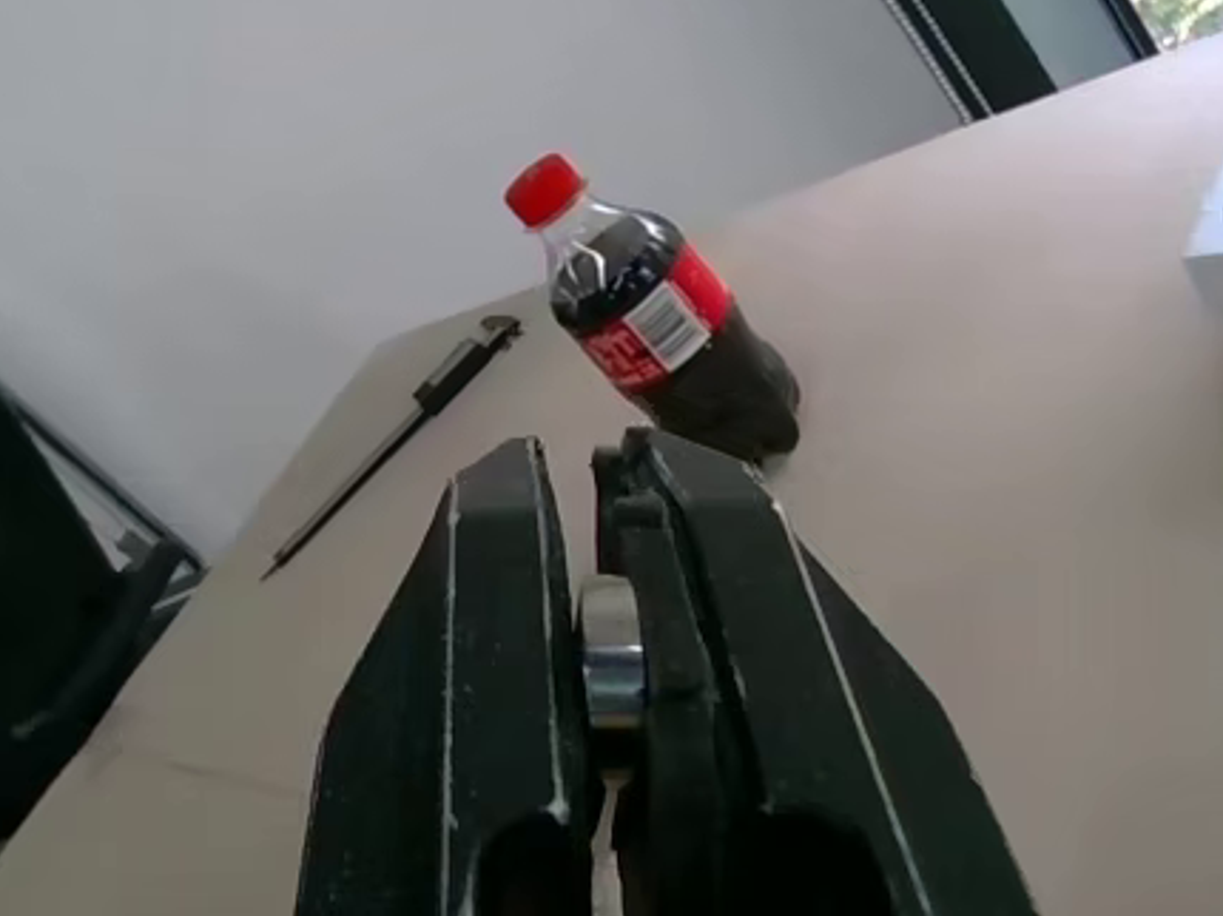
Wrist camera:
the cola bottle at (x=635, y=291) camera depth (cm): 41.9
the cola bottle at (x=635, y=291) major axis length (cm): 14.8
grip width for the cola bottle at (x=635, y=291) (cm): 5.6
